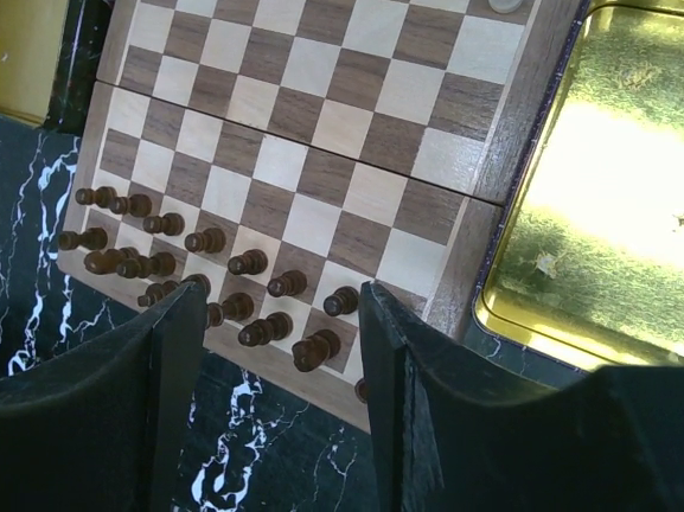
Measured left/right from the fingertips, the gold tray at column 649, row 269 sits eighteen centimetres right.
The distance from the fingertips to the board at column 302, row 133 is seventeen centimetres.
